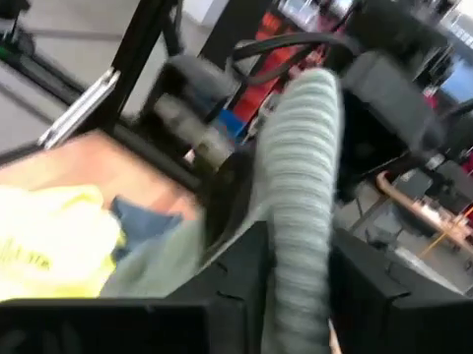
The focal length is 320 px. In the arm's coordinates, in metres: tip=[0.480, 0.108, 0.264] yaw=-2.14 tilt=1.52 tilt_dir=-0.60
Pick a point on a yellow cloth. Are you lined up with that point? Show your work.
Yellow cloth: pixel (32, 241)
Going straight down, the gripper lands at: (291, 232)
Error right in the image ≈ -0.126 m
Error up in the image ≈ 0.145 m, after correcting for the viewing angle (in raw pixels, the point is below the landing spot)
Image right, in the arm's axes = (cos(yaw), sin(yaw)) = (cos(-2.14), sin(-2.14)) = (-0.539, -0.842)
Image up, in the arm's axes = (-sin(yaw), cos(yaw)) = (0.842, -0.539)
Move = error right × image right + error up × image up = -0.126 × (-0.539, -0.842) + 0.145 × (0.842, -0.539) = (0.190, 0.028) m
Goal = tip + move = (0.480, 0.108) + (0.190, 0.028) = (0.670, 0.136) m
Distance to move = √(0.190² + 0.028²) = 0.192 m
Lined up (within 0.02 m)? 0.192 ≥ 0.02, so no
